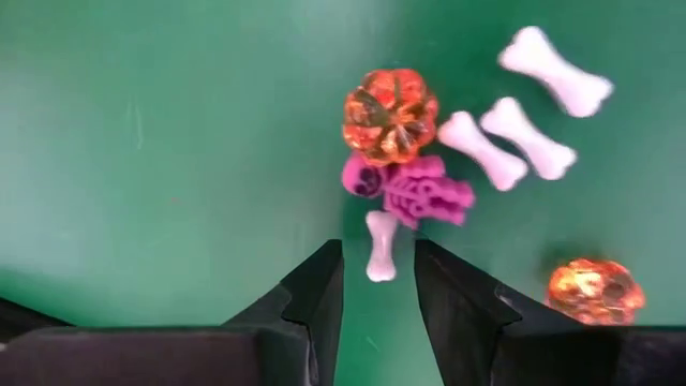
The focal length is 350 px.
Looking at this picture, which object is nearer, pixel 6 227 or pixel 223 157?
pixel 223 157

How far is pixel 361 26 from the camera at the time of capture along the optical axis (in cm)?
8.5

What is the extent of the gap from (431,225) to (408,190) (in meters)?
0.020

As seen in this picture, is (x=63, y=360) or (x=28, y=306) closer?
(x=63, y=360)

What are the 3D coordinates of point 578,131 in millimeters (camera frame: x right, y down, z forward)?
(61, -17, 90)

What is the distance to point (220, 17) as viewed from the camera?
8.7cm

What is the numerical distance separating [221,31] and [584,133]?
3.86 inches

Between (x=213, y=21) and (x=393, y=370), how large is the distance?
136mm

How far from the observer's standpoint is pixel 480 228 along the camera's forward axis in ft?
0.354

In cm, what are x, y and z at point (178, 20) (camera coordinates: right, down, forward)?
(-4.3, -4.5, 8.8)

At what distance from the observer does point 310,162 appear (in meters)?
0.103

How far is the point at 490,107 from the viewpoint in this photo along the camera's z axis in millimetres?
90

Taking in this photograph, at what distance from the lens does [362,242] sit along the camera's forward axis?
11.3cm

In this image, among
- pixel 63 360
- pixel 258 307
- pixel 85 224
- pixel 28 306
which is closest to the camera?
pixel 63 360

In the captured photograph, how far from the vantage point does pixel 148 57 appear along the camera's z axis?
9.3 centimetres

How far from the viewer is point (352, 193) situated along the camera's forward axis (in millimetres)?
106

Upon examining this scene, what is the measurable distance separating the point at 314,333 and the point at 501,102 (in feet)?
0.233

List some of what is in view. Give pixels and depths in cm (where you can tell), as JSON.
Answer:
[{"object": "orange pumpkin", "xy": [390, 110]}, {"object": "white bone", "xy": [382, 247], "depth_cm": 11.0}, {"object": "pink skeleton", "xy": [416, 193], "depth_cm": 9.6}]
